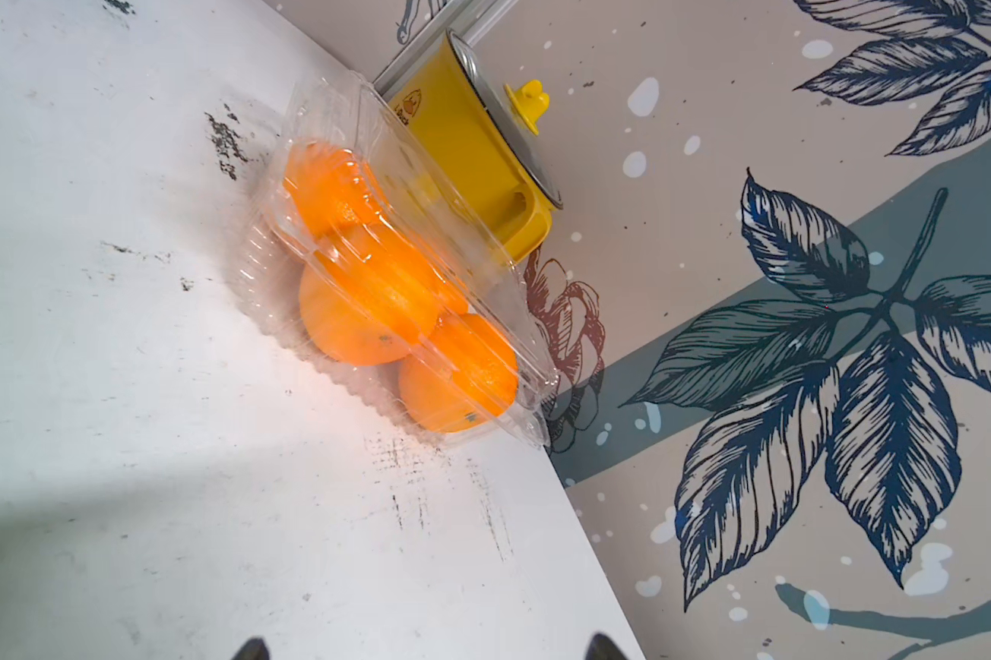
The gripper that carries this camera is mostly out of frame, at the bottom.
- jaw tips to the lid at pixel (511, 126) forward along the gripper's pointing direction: 14.7 in
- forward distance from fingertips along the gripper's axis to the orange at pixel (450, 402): 7.2 in
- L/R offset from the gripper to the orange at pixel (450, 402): right: 0.6 in
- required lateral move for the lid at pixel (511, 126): right
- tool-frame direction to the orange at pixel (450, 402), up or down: down
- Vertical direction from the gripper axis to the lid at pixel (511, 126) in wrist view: up
